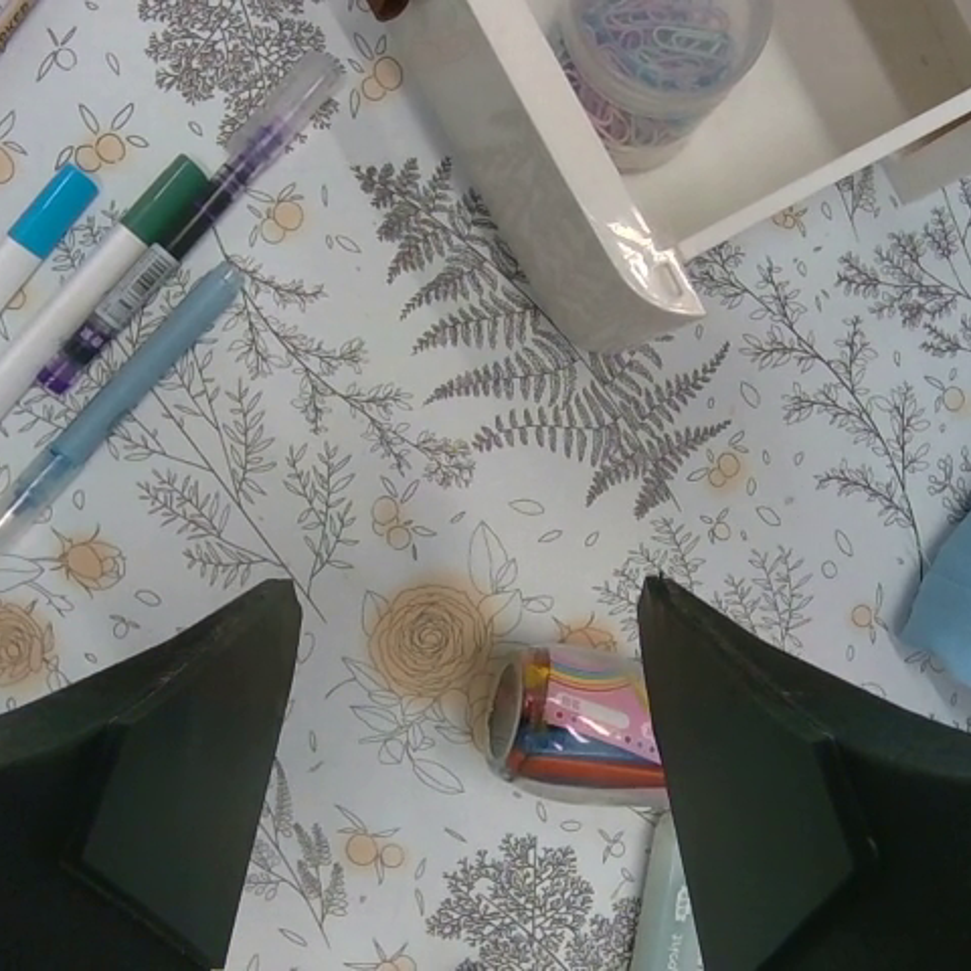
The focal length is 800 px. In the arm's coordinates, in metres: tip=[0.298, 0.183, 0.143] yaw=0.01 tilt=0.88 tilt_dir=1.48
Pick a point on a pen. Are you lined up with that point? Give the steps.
Pen: at (61, 460)
Where the gripper would land if lowered straight down: (423, 551)
Offset right in the picture ≈ -0.117 m
Offset up in the picture ≈ 0.030 m
Picture right, in the arm's axes = (cos(yaw), sin(yaw)) = (cos(0.01), sin(0.01)) = (1.000, 0.010)
Picture up, in the arm's axes = (-sin(yaw), cos(yaw)) = (-0.010, 1.000)
Move = offset right · picture right + offset up · picture up = -0.117 · (1.000, 0.010) + 0.030 · (-0.010, 1.000) = (-0.117, 0.029) m
New position = tip + move = (0.298, 0.183) + (-0.117, 0.029) = (0.181, 0.212) m
Length of the move = √((-0.117)² + 0.029²) = 0.121 m
Lined up (within 0.02 m)? 0.121 ≥ 0.02, so no
